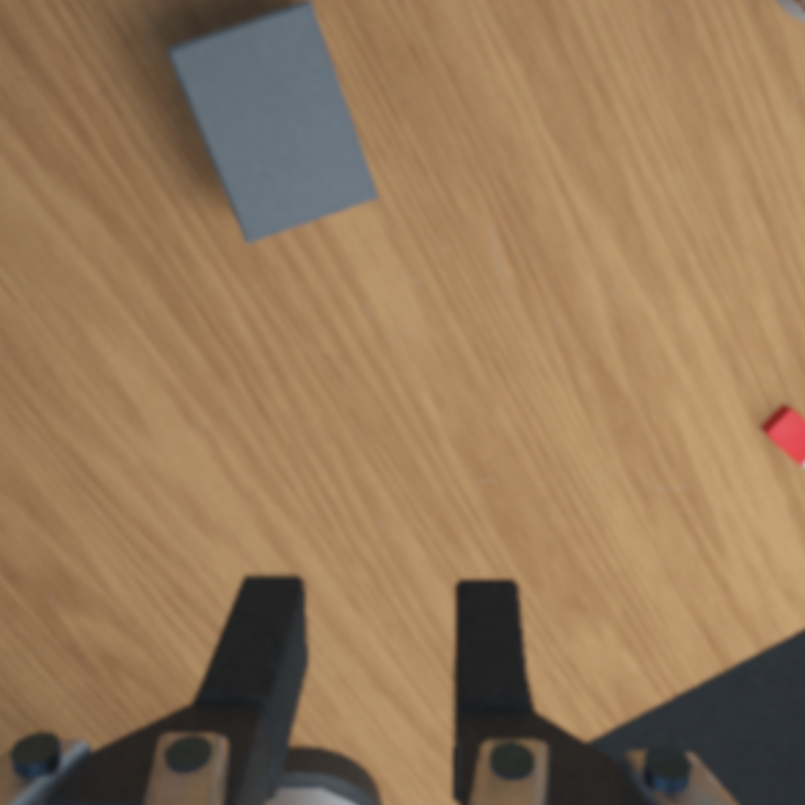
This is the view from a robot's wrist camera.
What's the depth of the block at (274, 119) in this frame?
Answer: 0.296 metres
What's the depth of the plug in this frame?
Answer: 0.416 metres
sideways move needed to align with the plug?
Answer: right by 0.163 metres
